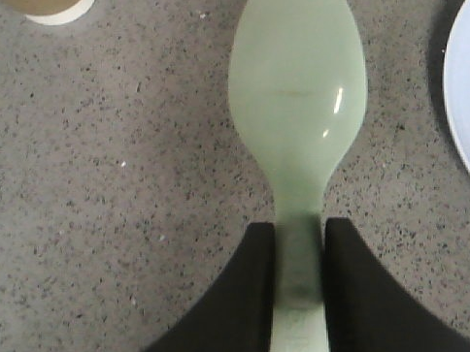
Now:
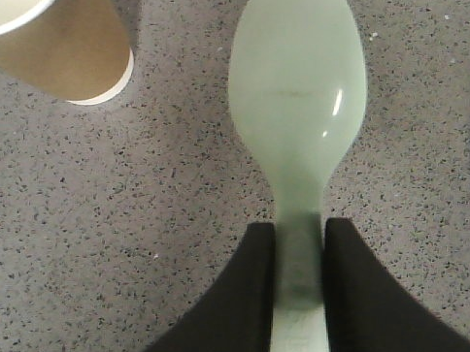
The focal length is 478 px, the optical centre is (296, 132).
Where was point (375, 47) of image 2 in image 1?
out of view
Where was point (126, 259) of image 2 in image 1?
[95, 165]
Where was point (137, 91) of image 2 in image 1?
[102, 11]
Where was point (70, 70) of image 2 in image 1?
out of view
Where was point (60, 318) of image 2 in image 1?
[32, 220]
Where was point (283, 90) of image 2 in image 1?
moved
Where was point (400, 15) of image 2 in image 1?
out of view
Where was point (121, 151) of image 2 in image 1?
[88, 67]
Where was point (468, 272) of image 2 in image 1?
[422, 171]
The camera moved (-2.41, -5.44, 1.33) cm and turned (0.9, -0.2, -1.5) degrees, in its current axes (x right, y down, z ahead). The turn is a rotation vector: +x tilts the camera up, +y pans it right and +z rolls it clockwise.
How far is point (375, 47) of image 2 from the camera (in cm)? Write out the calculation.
Match in image 1: out of view, so can't triangulate
Depth by eye ≈ 33.5 cm
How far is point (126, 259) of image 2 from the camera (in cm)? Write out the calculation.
Match in image 1: (95, 165)
Lens distortion: small
Corrected for the turn = (95, 165) rotated by (-0.9, 0.2, 1.5) degrees = (96, 167)
Parallax in y = 167 − 259 = -92 px
Pixels from centre = 167 − 132 = 35 px
Depth = (focal length × move down − pixels from centre × move ahead) ÷ parallax = (478 × (-5.44) − 35 × 1.33) ÷ (-92) = (-2600.32 − 46.55) ÷ (-92) = -2646.87 ÷ (-92) = 28.8 cm
